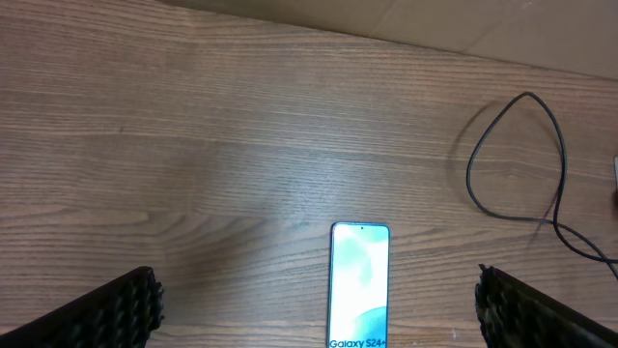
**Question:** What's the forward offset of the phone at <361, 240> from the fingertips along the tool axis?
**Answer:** About 246 millimetres.

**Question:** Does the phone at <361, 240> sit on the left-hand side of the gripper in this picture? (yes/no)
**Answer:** No.

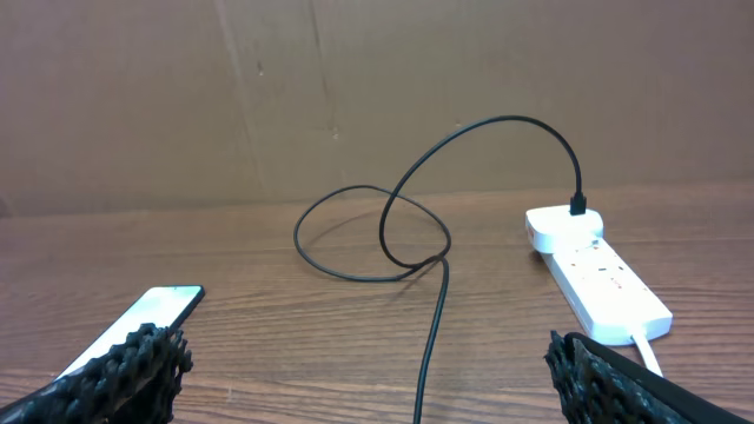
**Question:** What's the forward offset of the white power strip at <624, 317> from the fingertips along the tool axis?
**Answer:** About 171 millimetres.

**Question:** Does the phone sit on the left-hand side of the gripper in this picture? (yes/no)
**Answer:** Yes.

